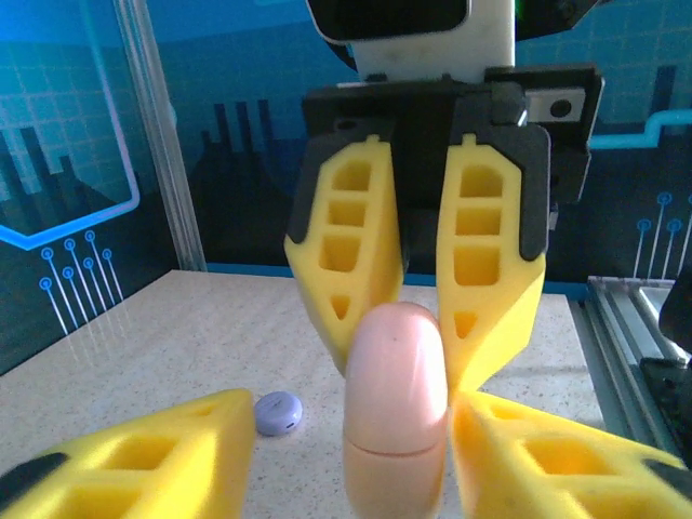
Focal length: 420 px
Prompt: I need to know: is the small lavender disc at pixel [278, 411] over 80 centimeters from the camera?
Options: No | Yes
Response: No

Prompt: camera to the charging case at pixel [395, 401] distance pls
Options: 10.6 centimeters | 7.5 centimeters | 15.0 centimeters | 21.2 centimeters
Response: 7.5 centimeters

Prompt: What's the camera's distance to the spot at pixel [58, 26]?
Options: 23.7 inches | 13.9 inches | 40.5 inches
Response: 23.7 inches

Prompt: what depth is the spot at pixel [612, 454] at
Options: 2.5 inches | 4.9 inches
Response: 2.5 inches

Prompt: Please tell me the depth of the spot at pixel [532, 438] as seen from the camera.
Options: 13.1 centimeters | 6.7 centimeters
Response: 6.7 centimeters

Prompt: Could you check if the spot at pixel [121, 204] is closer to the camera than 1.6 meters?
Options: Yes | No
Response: Yes

